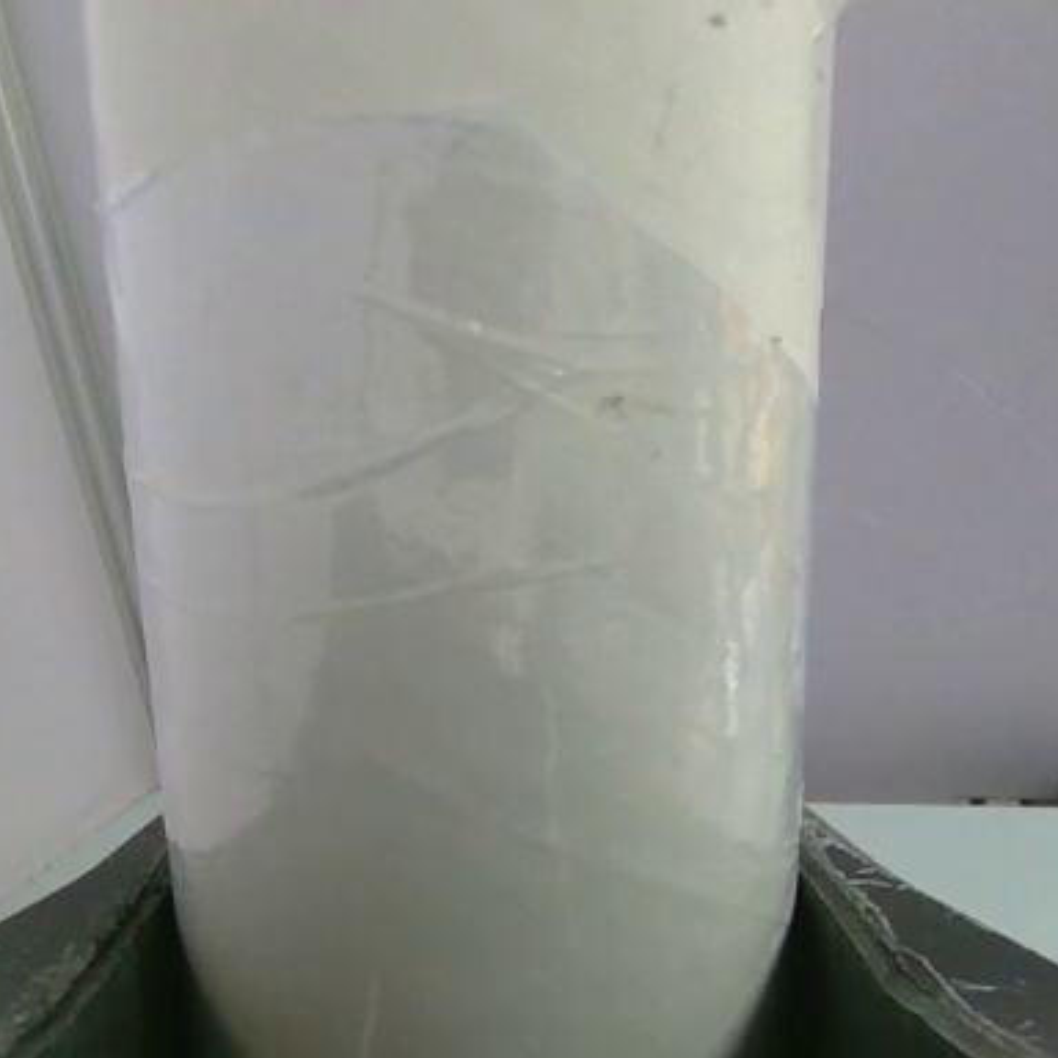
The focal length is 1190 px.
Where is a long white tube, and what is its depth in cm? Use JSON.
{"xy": [464, 205], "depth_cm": 7.2}
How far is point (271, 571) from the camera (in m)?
0.081
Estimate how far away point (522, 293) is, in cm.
7.4
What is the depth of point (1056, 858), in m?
0.664
